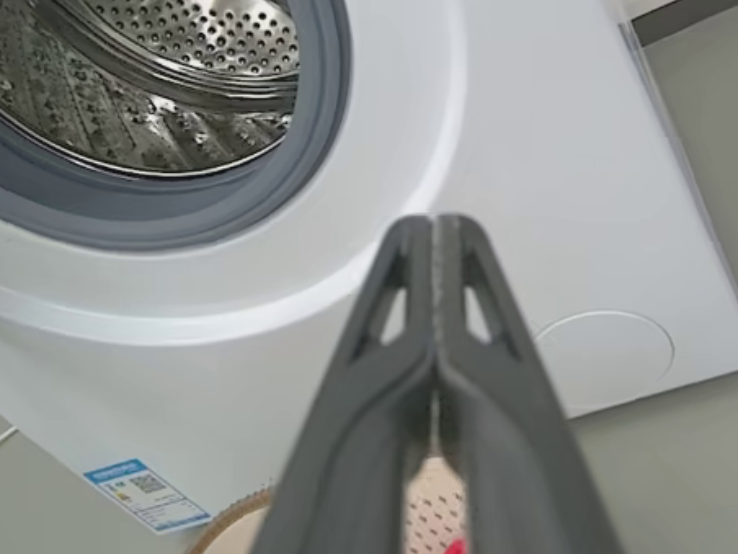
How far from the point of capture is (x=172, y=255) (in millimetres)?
620

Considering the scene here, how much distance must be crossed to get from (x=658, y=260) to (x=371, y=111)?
22.6 cm

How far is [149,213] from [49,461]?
2.198 ft

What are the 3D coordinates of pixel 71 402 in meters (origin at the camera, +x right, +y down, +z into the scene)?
(-0.258, 0.106, 0.726)

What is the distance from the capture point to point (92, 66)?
33.40 inches

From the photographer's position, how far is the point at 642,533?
2.034 ft

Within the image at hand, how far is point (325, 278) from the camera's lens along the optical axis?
612 millimetres

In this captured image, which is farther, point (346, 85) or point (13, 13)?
point (13, 13)

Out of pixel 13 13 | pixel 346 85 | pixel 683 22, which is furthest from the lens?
pixel 683 22

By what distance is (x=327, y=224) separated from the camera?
58.0 cm

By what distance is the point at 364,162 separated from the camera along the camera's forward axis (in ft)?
1.778

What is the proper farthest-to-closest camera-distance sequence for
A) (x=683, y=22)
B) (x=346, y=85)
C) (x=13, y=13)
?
1. (x=683, y=22)
2. (x=13, y=13)
3. (x=346, y=85)

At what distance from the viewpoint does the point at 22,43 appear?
810 millimetres

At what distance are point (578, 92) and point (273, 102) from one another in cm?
45.7

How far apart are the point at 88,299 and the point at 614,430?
44.7 centimetres

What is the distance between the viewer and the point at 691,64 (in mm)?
978

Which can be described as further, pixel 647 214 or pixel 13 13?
pixel 13 13

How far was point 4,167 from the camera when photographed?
2.003 ft

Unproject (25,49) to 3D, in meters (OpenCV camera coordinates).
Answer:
(-0.345, -0.228, 0.809)

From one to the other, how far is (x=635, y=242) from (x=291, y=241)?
0.802ft

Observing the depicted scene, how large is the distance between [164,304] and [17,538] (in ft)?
1.911

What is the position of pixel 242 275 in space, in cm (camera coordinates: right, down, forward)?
(-9.7, -0.3, 62.3)
